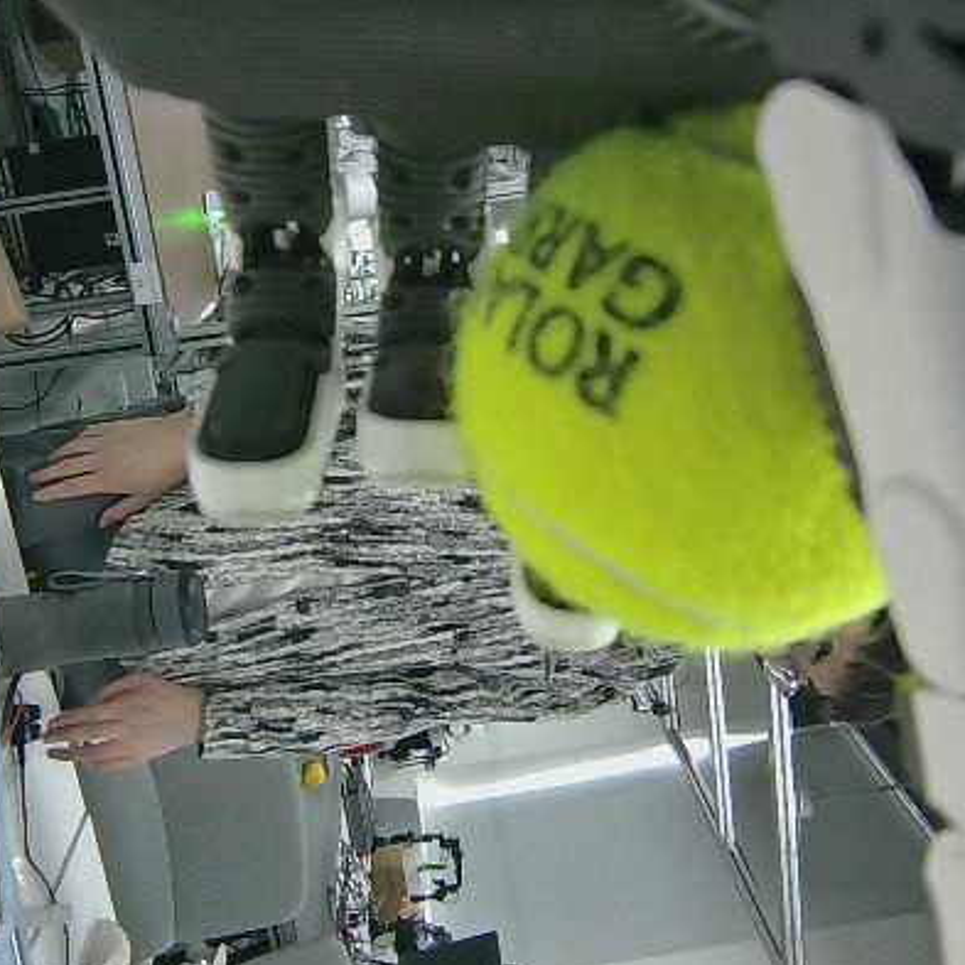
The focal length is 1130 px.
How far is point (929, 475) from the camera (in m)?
0.074
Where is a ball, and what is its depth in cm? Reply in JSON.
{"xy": [642, 411], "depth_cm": 9.8}
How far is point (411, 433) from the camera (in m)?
0.182
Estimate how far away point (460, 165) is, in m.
0.179
